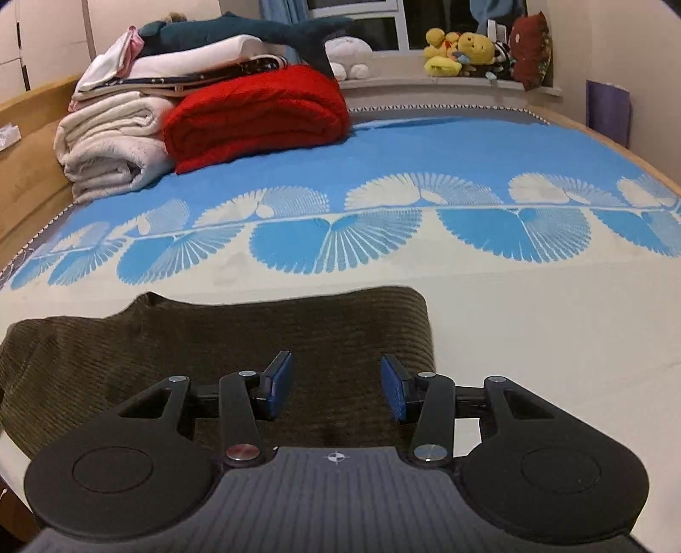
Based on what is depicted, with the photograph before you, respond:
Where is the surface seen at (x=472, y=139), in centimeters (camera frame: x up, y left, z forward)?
(41.0, -37.5, 77.0)

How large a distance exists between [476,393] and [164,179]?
1.102 metres

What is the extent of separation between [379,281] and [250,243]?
0.230 meters

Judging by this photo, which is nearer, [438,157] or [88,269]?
[88,269]

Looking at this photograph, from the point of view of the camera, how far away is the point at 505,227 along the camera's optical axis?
1.390 ft

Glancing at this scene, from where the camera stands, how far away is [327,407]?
21.4 cm

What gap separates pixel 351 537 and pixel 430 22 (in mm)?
2402

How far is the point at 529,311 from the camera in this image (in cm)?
29.8

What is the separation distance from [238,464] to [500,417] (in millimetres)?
61

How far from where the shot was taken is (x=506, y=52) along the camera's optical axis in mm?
1017

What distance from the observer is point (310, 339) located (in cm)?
26.1

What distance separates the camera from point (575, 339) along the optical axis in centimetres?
25.7

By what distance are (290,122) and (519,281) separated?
0.749 meters

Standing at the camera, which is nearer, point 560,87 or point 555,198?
point 555,198

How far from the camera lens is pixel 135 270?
0.491 m

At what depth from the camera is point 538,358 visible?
0.829 feet

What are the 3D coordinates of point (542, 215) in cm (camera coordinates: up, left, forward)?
(11.7, -33.4, 43.7)

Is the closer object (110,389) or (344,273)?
(110,389)

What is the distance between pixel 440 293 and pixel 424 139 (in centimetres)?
62.6

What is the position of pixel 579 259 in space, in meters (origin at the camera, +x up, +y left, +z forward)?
(0.037, -0.330, 0.345)

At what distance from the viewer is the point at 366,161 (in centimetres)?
70.7

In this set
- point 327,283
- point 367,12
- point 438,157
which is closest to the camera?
point 327,283

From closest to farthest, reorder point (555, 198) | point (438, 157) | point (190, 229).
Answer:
1. point (555, 198)
2. point (190, 229)
3. point (438, 157)
